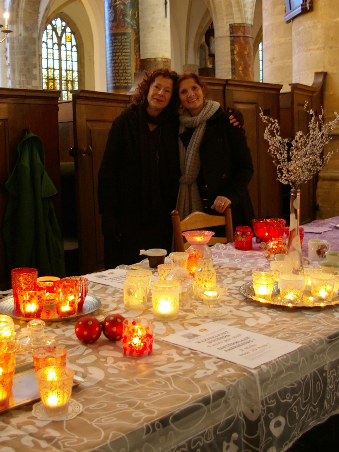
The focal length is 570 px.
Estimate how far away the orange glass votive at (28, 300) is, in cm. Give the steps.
Opposite edges: (37, 286), (37, 318)
True span ≈ 8.7 cm
Span in pixels = 318 − 286 = 32 px
Depth = focal length × true span / span in pixels = 570 × 8.7 / 32 = 155.0 cm
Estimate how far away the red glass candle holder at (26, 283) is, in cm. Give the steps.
Opposite edges: (18, 267), (18, 310)
True span ≈ 11.8 cm
Span in pixels = 310 − 267 = 43 px
Depth = focal length × true span / span in pixels = 570 × 11.8 / 43 = 156.4 cm
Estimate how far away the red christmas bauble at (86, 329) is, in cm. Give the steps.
Opposite edges: (88, 315), (88, 343)
True span ≈ 6.7 cm
Span in pixels = 343 − 315 = 28 px
Depth = focal length × true span / span in pixels = 570 × 6.7 / 28 = 136.4 cm
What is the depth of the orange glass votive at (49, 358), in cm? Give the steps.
Opposite edges: (31, 355), (66, 355)
True span ≈ 6.3 cm
Span in pixels = 66 − 31 = 35 px
Depth = focal length × true span / span in pixels = 570 × 6.3 / 35 = 102.6 cm
